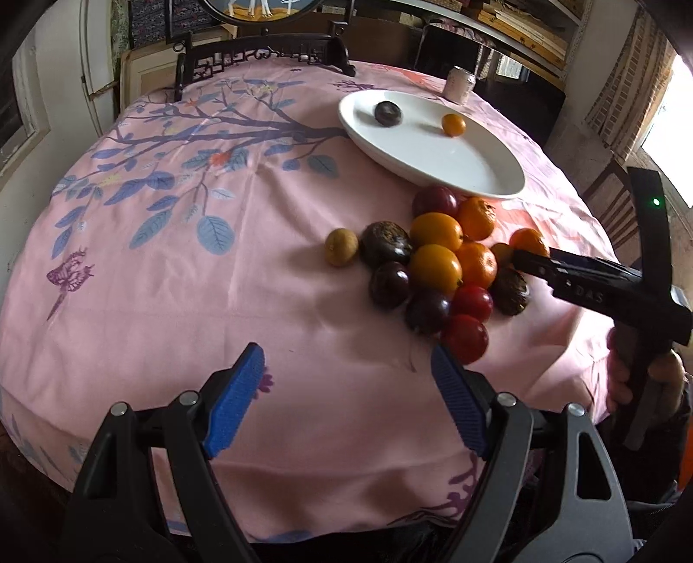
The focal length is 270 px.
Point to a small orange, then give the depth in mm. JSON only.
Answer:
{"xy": [454, 124], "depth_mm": 318}

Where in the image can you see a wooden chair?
[615,208]

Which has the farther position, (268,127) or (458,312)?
(268,127)

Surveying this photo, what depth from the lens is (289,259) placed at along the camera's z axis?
182 mm

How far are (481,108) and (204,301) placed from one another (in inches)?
27.92

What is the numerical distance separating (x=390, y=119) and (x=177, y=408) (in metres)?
0.356

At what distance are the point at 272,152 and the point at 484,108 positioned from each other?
0.590 metres

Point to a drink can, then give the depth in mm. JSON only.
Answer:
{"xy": [459, 85], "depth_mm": 450}

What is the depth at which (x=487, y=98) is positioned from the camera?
5.639ft

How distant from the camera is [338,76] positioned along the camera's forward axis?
0.446 meters

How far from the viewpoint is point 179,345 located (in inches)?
5.24

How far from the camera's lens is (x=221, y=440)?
0.064 meters

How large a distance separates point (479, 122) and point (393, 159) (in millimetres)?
360

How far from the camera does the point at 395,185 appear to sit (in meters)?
0.247

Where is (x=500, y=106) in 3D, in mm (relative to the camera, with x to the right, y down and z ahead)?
(1209, -1317, 1511)

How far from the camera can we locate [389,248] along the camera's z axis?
0.575ft

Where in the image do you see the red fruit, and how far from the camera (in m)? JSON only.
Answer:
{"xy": [466, 338], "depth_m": 0.143}

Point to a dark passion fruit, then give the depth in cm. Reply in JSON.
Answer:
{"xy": [388, 113], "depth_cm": 29.8}

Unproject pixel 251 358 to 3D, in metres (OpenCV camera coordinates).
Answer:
(-0.039, 0.035, 0.101)

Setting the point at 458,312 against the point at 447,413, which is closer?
the point at 447,413

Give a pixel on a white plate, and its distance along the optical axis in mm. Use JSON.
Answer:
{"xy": [485, 173], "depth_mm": 296}

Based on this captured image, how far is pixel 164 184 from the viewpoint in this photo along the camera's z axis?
207 mm

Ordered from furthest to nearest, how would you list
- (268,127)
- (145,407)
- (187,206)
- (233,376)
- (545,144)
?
1. (545,144)
2. (268,127)
3. (187,206)
4. (145,407)
5. (233,376)
